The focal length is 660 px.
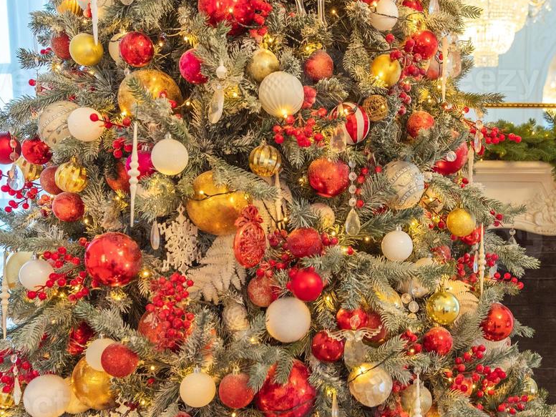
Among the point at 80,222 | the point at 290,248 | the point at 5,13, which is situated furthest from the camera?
the point at 5,13

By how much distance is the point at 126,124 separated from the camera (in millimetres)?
1205

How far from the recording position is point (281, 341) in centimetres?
118

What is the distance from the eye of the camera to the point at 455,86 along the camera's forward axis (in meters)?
1.55

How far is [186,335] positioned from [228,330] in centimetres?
8

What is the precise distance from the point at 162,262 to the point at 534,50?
1753mm

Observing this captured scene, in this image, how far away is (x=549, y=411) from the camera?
4.29 ft

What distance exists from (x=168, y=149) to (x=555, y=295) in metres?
1.98

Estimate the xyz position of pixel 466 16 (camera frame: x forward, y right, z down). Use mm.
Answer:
(1451, 413, -421)

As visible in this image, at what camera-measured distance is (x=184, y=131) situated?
1.18m

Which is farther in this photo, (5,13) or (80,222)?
(5,13)

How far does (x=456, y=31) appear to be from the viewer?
4.69 feet

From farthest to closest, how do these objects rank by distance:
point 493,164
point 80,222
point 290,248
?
point 493,164
point 80,222
point 290,248

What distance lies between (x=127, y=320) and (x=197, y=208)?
0.30 metres

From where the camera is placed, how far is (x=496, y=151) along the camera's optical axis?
7.10ft

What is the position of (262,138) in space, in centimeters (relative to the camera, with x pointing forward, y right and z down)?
(123, -3, -13)

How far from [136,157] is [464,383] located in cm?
74

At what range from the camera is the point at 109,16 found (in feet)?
4.27

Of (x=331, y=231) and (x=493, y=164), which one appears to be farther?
(x=493, y=164)

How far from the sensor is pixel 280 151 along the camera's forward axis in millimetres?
1250

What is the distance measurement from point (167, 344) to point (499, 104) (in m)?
1.70

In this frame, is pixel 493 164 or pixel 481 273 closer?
pixel 481 273

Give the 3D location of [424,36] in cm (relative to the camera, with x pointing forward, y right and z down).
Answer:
(131, 29, -34)
